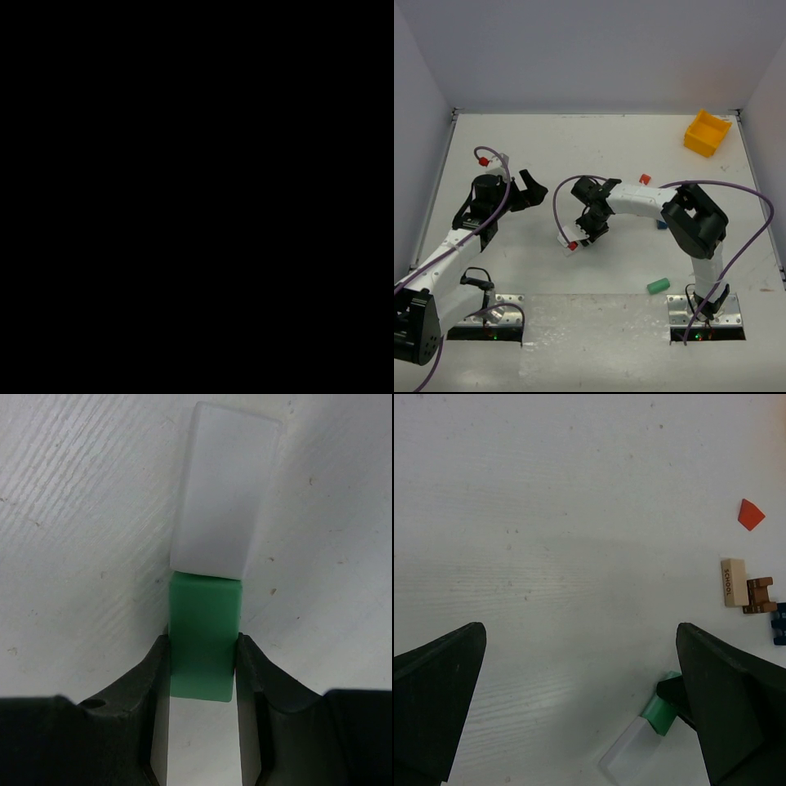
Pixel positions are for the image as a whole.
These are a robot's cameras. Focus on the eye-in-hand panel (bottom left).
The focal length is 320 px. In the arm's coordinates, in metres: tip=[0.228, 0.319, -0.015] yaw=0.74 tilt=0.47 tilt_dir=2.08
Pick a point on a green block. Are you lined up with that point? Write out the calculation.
Green block: pixel (203, 614)
Where the gripper would land: (207, 634)
Gap right in the image: about -0.003 m
Gap up in the image: about 0.015 m
Image right, in the arm's axes = (cos(yaw), sin(yaw)) = (cos(0.74), sin(0.74)) = (0.738, 0.674)
Image up, in the arm's axes = (-sin(yaw), cos(yaw)) = (-0.674, 0.738)
Move = gap right * image right + gap up * image up = -0.003 * (0.738, 0.674) + 0.015 * (-0.674, 0.738) = (-0.012, 0.009) m
Goal = tip + move = (0.228, 0.319) + (-0.012, 0.009) = (0.216, 0.328) m
Distance to move = sqrt((-0.012)^2 + 0.009^2) = 0.015 m
Lined up (within 0.02 m)? 0.015 < 0.02, so yes
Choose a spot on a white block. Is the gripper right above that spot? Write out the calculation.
White block: pixel (223, 492)
Where the gripper would land: (207, 634)
Gap right in the image: about 0.006 m
Gap up in the image: about 0.063 m
Image right, in the arm's axes = (cos(yaw), sin(yaw)) = (cos(0.74), sin(0.74)) = (0.738, 0.674)
Image up, in the arm's axes = (-sin(yaw), cos(yaw)) = (-0.674, 0.738)
Move = gap right * image right + gap up * image up = 0.006 * (0.738, 0.674) + 0.063 * (-0.674, 0.738) = (-0.038, 0.051) m
Goal = tip + move = (0.228, 0.319) + (-0.038, 0.051) = (0.190, 0.370) m
Distance to move = sqrt((-0.038)^2 + 0.051^2) = 0.064 m
Lined up (within 0.02 m)? 0.064 >= 0.02, so no
